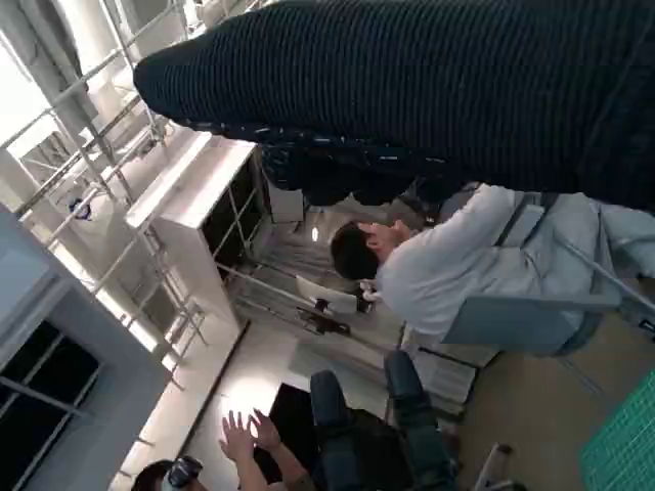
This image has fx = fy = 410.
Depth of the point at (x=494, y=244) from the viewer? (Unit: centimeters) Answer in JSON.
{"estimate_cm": 100.8}
